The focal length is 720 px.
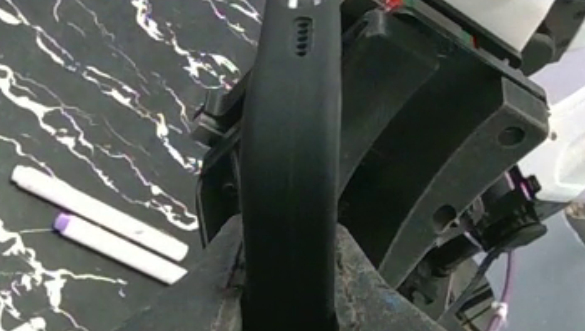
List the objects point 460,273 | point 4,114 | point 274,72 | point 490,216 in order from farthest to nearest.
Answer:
point 460,273 > point 490,216 > point 4,114 > point 274,72

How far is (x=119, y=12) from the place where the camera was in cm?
58.8

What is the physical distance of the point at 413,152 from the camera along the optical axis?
227 millimetres

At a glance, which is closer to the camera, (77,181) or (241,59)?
(77,181)

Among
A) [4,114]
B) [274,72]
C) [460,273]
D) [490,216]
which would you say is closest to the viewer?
[274,72]

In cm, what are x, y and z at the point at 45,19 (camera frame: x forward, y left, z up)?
(53.6, 18.3, 10.9)

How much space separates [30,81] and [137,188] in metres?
0.10

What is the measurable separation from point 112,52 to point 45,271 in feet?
0.65

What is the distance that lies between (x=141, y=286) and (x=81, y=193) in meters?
0.07

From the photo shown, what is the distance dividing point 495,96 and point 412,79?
0.093 ft

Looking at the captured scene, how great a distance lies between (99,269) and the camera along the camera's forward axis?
454 millimetres

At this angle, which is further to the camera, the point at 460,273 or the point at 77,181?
the point at 460,273

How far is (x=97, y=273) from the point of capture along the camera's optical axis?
45.1 centimetres

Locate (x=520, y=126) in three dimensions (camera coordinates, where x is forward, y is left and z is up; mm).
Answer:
(211, -67, 12)

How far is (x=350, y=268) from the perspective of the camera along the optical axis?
110 mm

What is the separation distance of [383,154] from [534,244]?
0.64 meters

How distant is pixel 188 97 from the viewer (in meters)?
0.59

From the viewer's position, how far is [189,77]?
0.60 meters

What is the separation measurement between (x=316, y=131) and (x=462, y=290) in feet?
1.94

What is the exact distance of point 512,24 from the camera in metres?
0.21

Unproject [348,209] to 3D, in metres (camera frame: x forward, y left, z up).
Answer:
(0.242, -0.019, -0.015)

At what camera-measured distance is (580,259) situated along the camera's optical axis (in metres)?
0.87

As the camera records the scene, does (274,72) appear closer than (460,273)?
Yes
